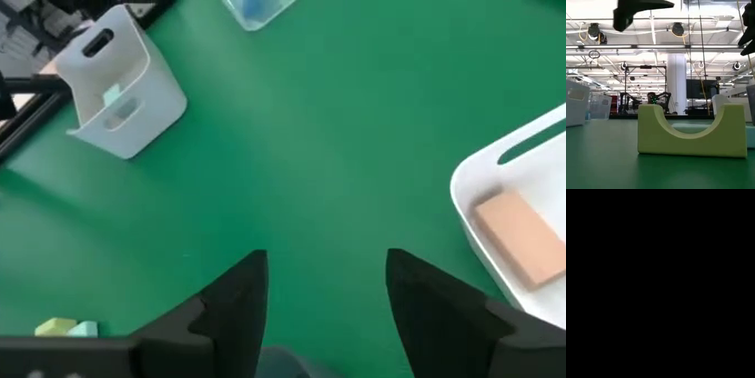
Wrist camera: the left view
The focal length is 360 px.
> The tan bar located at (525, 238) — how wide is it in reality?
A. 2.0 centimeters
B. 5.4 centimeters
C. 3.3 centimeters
C
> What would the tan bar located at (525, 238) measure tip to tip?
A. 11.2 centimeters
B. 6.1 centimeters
B
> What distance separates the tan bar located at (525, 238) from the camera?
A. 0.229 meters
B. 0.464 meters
A
